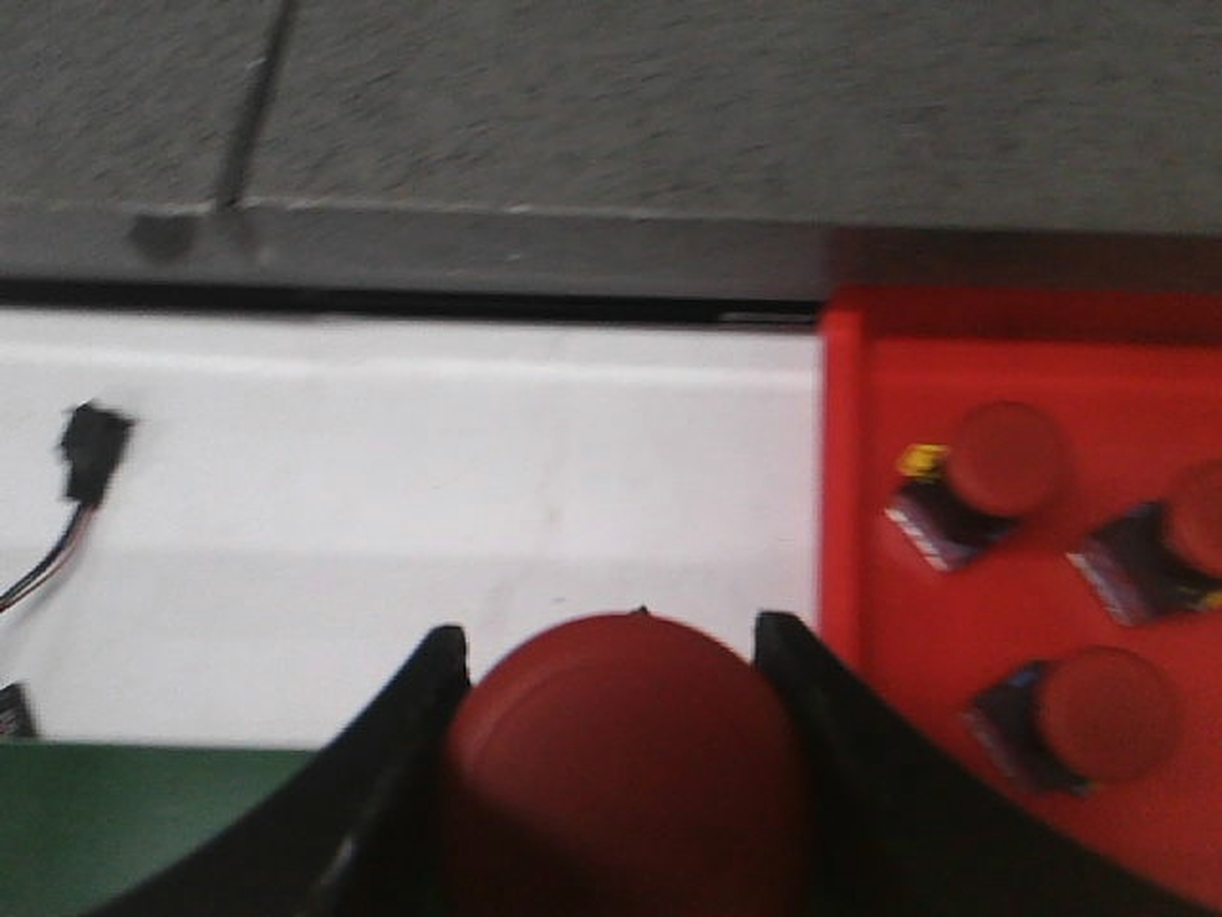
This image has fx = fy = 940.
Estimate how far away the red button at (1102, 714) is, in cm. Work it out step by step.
True size: about 3.8 cm
Endpoints: (1037, 714), (1179, 714)
Apparent size = 1179 - 1037 = 142 px
Distance = focal length * true size / apparent size = 940 * 3.8 / 142 = 25.2 cm
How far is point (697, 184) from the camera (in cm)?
31.3
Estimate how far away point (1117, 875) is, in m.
0.063
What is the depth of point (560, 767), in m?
0.084
